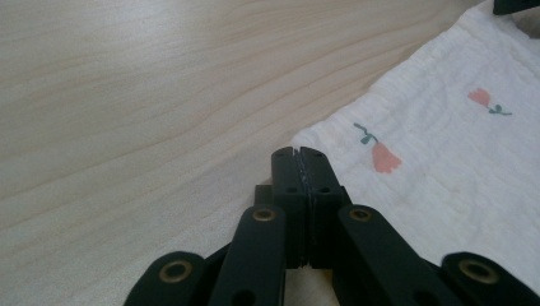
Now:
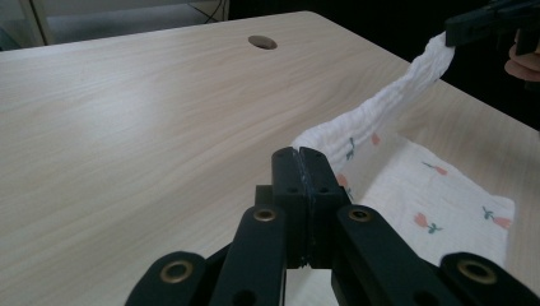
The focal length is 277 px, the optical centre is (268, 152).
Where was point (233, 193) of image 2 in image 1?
[334, 163]
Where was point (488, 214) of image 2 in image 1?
out of view
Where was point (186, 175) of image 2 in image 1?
[252, 118]
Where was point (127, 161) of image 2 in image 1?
[148, 78]
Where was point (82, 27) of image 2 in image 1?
out of view
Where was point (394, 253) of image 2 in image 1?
on the gripper
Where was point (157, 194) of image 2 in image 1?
[199, 150]
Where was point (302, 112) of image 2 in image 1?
[430, 35]
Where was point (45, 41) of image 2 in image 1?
out of view
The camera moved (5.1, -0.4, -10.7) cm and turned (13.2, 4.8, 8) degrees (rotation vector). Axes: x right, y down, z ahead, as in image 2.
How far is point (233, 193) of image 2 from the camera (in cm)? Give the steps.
Match in image 1: (334, 163)
Lens distortion: small
Without the rotation = (334, 163) rotated by (-13.2, -4.8, -8) degrees = (317, 220)
Shift in x = 317 − 233 = 84 px
Pixels from centre = 317 − 268 = 49 px
Depth = (focal length × move right − pixels from centre × move ahead) ÷ shift = (277 × 5.1 − 49 × (-10.7)) ÷ 84 = (1412.7 − (-524.3)) ÷ 84 = 1937 ÷ 84 = 23.1 cm
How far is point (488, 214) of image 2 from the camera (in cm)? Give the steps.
Match in image 1: out of view, so can't triangulate
Estimated depth ≈ 28.3 cm
